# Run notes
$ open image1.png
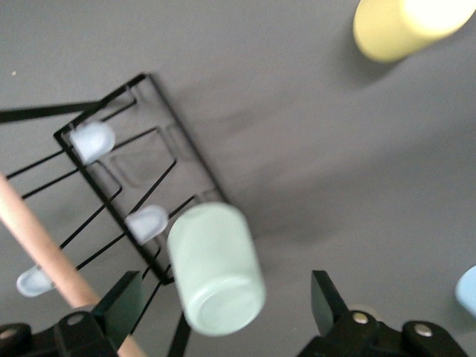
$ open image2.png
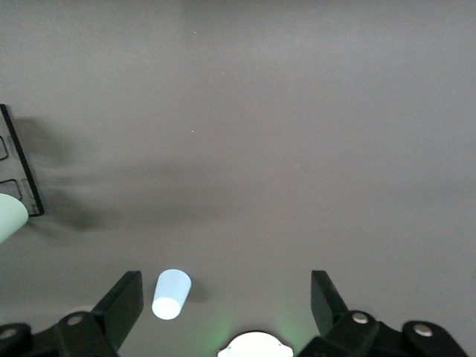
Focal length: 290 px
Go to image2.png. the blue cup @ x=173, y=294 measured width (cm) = 7.0
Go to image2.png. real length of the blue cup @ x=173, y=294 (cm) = 10.6
